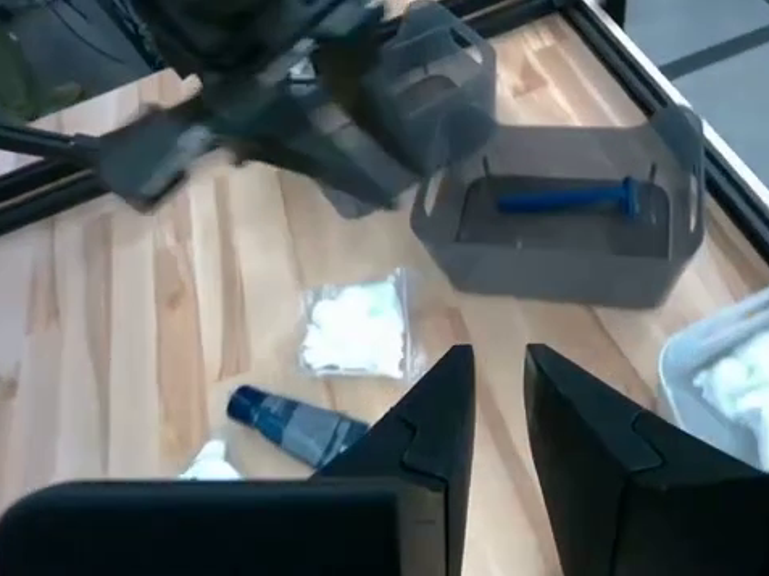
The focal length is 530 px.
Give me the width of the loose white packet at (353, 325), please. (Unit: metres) 0.082
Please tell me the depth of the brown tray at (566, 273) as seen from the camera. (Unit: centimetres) 36.3
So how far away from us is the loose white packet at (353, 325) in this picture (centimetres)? 40.8
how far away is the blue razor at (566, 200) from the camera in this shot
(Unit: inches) 17.4
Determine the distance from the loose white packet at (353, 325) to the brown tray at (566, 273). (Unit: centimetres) 16.7
